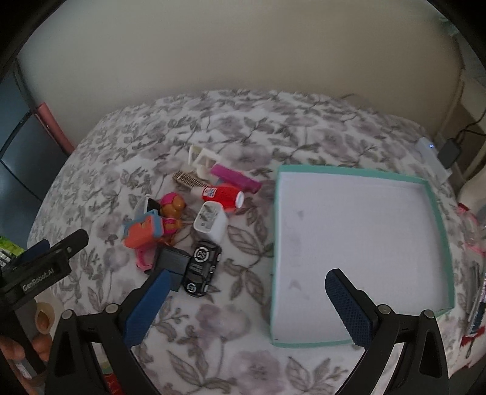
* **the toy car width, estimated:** 3 centimetres.
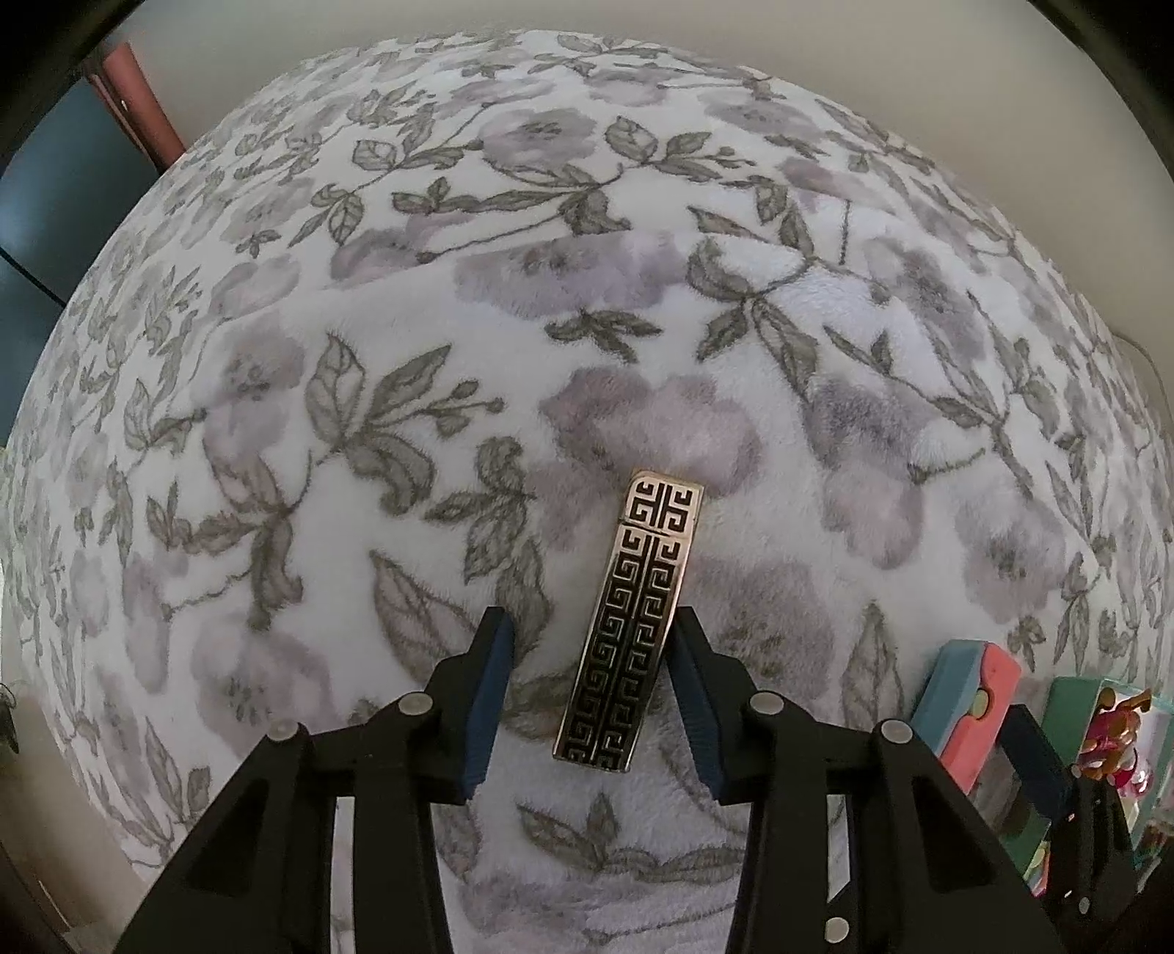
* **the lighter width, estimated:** 2 centimetres.
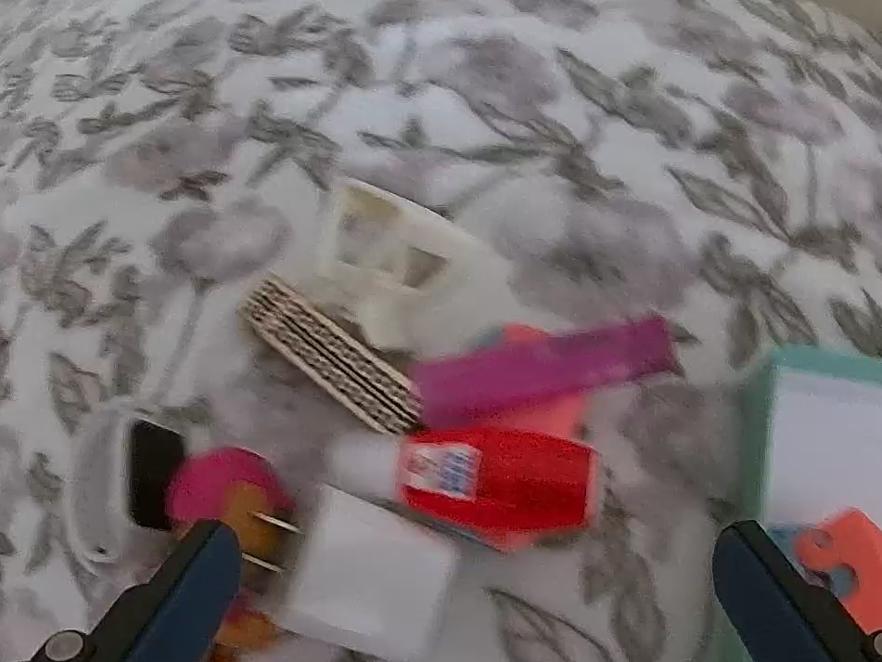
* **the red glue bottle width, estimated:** 3 centimetres.
